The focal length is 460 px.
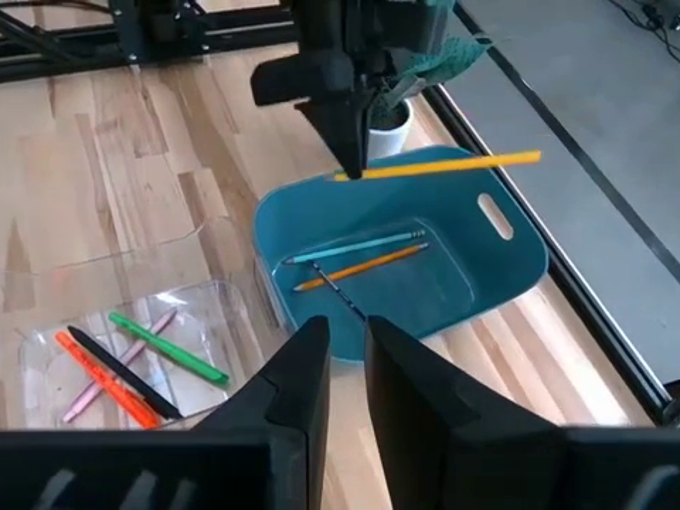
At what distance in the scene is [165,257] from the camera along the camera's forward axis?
20.37 inches

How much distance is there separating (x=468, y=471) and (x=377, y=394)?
0.039m

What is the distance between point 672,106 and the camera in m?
2.430

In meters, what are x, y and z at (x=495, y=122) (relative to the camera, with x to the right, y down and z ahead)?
(0.692, -0.595, 2.111)

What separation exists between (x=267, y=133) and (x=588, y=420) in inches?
20.92

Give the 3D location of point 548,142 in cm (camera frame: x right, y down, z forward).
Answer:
(92.8, -50.3, 211.3)

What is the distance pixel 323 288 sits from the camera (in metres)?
0.540

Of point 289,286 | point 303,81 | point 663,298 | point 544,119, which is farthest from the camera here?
point 544,119

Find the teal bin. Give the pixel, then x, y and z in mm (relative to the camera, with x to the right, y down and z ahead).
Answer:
[513, 269], at (186, 16, 509)

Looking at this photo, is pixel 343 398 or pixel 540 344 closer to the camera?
pixel 343 398

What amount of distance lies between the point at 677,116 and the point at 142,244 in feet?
9.062

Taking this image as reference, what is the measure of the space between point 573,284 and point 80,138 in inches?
26.10

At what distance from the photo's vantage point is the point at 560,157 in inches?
81.61

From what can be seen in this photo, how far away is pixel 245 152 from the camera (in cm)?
61.9

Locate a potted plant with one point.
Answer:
(415,71)

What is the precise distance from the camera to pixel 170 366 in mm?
460

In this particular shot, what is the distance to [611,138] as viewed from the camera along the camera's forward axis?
2213 millimetres

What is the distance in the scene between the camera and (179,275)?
51.1cm

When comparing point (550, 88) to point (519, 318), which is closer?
point (519, 318)
